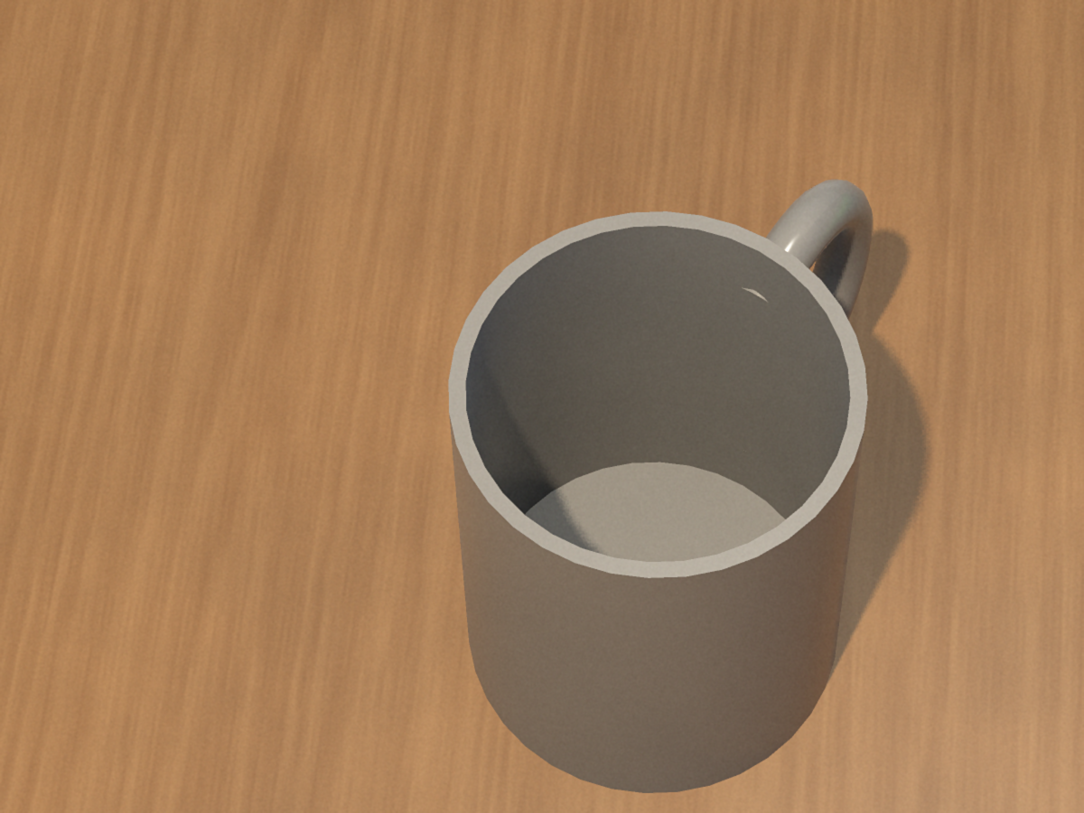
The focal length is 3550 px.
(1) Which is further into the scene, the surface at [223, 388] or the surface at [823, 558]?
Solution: the surface at [223, 388]
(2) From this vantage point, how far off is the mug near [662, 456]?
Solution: 28.0 inches
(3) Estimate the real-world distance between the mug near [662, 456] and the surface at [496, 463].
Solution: 1.9 inches
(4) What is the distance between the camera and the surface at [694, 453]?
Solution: 27.8 inches
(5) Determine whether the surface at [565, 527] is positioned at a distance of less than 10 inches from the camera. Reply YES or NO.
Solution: NO
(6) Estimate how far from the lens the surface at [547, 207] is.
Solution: 29.4 inches
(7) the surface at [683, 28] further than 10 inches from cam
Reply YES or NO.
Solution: YES
